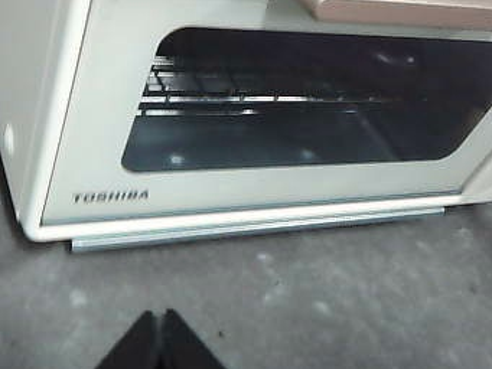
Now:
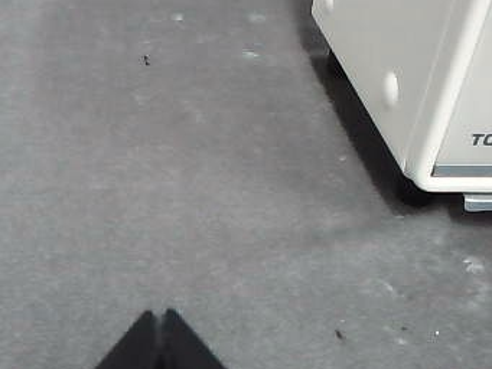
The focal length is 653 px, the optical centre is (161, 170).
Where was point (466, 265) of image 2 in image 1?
[71, 301]
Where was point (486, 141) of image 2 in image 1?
[86, 199]
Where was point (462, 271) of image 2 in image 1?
[66, 308]
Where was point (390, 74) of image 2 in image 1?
[9, 127]
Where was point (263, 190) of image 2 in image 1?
out of view
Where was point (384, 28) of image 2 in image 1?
[6, 74]
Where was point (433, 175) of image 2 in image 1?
[42, 226]
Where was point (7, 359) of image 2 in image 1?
out of view
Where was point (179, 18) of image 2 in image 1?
out of view
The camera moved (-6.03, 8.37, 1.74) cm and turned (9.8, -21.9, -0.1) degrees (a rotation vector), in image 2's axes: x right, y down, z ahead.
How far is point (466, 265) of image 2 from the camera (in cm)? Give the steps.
In image 1: (71, 301)
Lens distortion: small
With the camera's turn undone = (71, 301) rotated by (-9.8, 21.9, 0.1) degrees = (327, 428)
Disparity in y = 428 - 265 = 163 px
Pixels from centre = 428 - 170 = 258 px
Depth = (focal length * move down - pixels from centre * move ahead) / disparity = (653 * 8.37 - 258 * 1.74) / 163 = (5465.61 - 448.92) / 163 = 5016.69 / 163 = 30.8 cm
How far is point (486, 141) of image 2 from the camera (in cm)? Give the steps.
In image 1: (86, 199)
Lens distortion: small
With the camera's turn undone = (86, 199) rotated by (-9.8, 21.9, 0.1) degrees = (342, 317)
Disparity in y = 317 - 141 = 176 px
Pixels from centre = 317 - 170 = 147 px
Depth = (focal length * move down - pixels from centre * move ahead) / disparity = (653 * 8.37 - 147 * 1.74) / 176 = (5465.61 - 255.78) / 176 = 5209.83 / 176 = 29.6 cm
